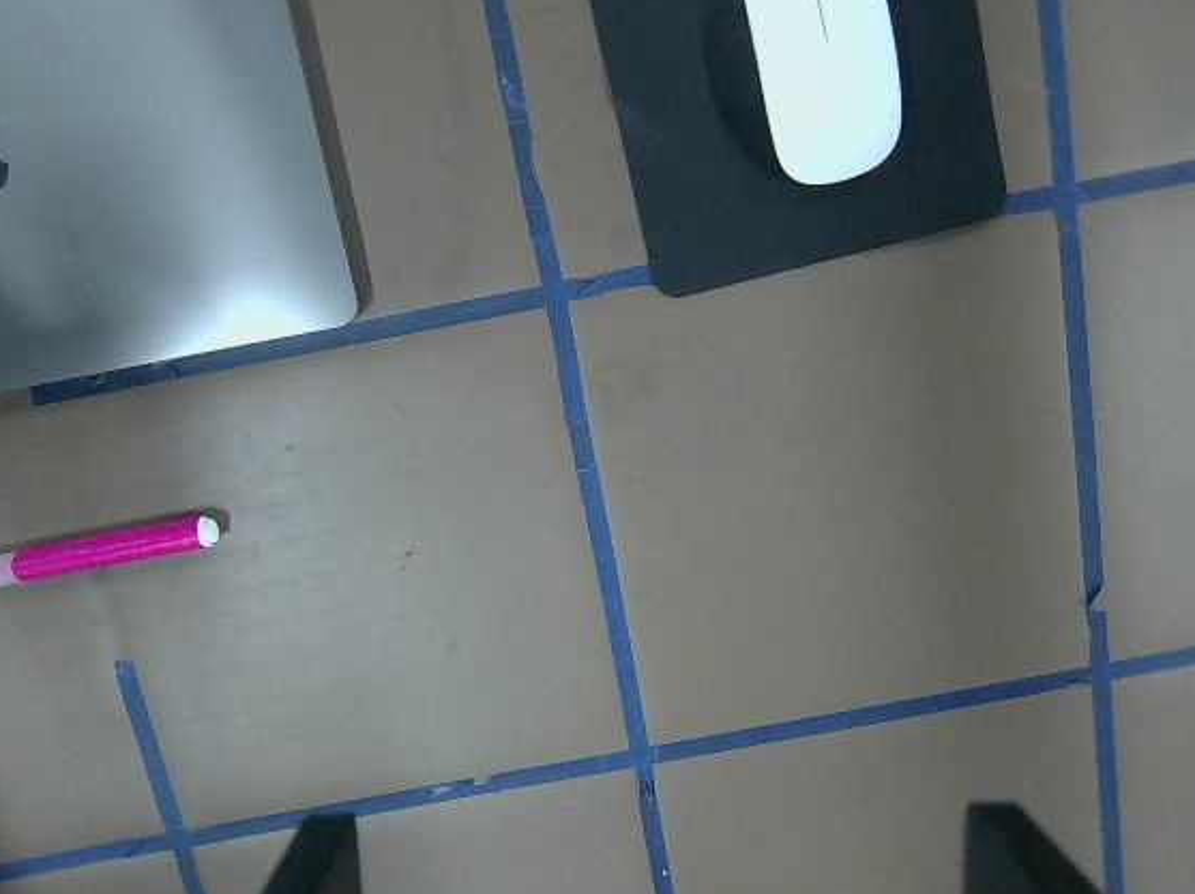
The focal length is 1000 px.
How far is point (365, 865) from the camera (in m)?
0.531
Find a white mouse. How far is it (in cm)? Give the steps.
Pixel: (818, 9)
Opposite edges: (761, 75), (895, 49)
Size in pixels = sqrt((895 - 761)^2 + (75 - 49)^2) = 136 px
Real size: about 5.8 cm
Distance = focal length * real size / size in pixels = 1000 * 5.8 / 136 = 42.6 cm
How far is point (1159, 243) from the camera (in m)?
0.464
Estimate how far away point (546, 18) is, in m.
0.437
